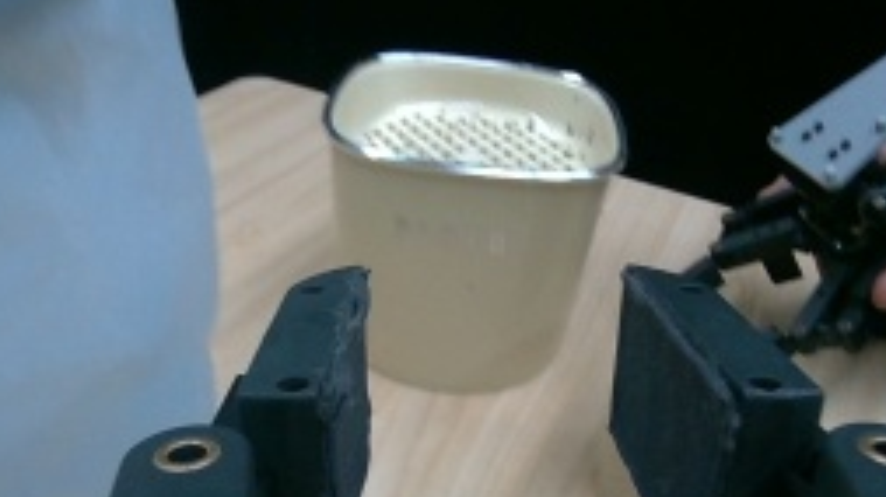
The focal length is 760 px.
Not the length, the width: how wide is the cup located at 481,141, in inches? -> Best guess: 4.7 inches.
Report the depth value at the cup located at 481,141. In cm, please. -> Approximately 40.5 centimetres.
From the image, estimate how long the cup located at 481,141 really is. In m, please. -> 0.187 metres, roughly.
